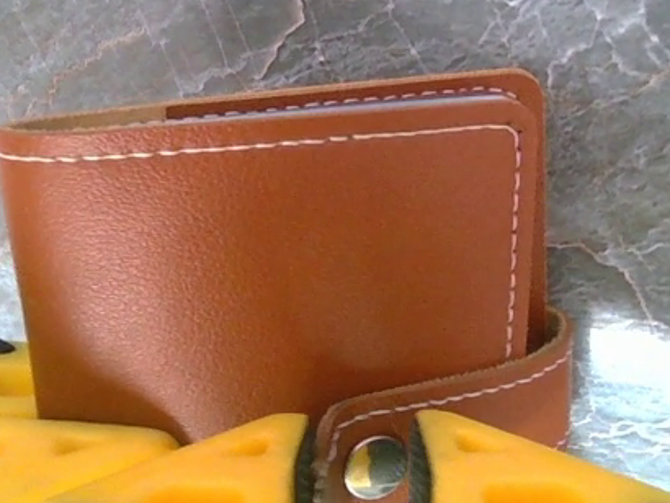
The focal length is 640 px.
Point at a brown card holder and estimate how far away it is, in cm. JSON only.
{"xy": [317, 252], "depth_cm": 8.7}
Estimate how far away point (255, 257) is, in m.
0.086
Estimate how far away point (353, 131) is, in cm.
8.3
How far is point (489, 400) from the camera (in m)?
0.095
